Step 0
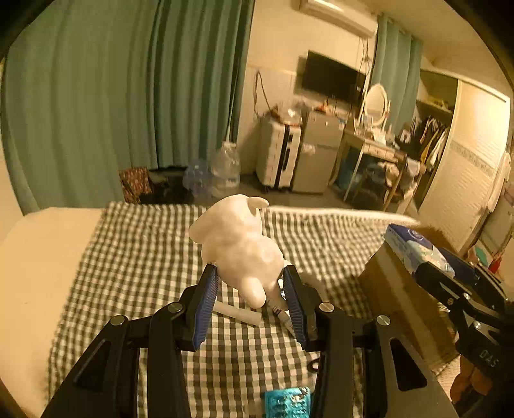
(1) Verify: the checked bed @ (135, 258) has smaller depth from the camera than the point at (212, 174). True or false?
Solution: True.
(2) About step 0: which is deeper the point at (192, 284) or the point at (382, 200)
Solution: The point at (382, 200) is deeper.
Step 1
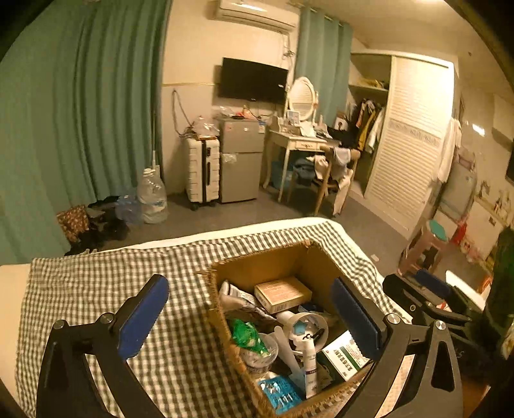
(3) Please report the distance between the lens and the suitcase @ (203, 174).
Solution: Somewhere near 1647 mm.
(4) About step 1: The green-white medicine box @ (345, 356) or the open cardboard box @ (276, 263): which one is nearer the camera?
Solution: the green-white medicine box
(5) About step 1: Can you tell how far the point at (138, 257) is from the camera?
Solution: It's 449 mm away.
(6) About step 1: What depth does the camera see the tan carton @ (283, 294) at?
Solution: Depth: 378 mm.
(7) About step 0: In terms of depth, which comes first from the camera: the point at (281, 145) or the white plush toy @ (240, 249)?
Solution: The white plush toy @ (240, 249), I think.
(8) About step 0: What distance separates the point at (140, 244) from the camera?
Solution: About 362 mm.
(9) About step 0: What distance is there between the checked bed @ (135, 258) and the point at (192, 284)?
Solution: They're about 133 mm apart.
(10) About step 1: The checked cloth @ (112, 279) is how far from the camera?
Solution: 396 mm.
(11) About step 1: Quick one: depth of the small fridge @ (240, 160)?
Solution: I'd say 1733 mm.
